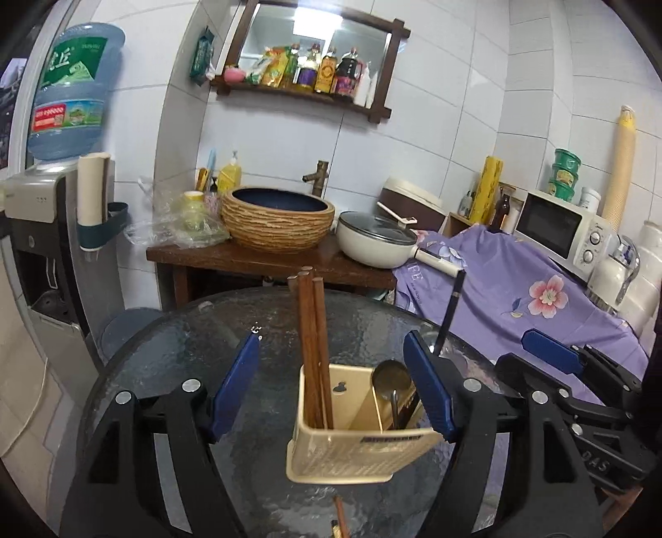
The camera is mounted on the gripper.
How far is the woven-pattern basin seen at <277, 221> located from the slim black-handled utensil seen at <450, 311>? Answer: 56.3 cm
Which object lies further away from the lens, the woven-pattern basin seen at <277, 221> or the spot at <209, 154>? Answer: the spot at <209, 154>
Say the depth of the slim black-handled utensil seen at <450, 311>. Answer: 20.4 cm
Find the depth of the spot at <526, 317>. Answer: 67.1 cm
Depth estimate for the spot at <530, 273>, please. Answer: 74.1 cm
